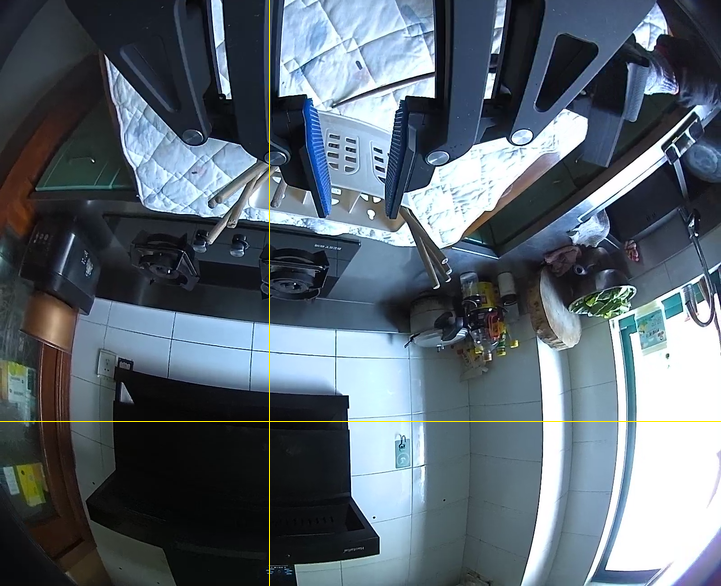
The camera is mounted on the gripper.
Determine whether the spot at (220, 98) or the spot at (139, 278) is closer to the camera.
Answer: The spot at (220, 98).
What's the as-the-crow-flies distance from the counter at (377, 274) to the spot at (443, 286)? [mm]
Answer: 268 mm.
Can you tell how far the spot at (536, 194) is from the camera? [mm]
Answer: 658 mm.
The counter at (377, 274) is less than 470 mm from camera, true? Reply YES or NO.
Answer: NO.
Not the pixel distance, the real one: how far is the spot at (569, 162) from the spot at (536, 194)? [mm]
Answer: 148 mm.
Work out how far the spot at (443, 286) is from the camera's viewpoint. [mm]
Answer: 994 mm.
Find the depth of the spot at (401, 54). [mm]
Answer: 251 mm.
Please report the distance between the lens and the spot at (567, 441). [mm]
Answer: 774 mm.
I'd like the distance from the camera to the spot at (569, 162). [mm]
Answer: 536 mm.
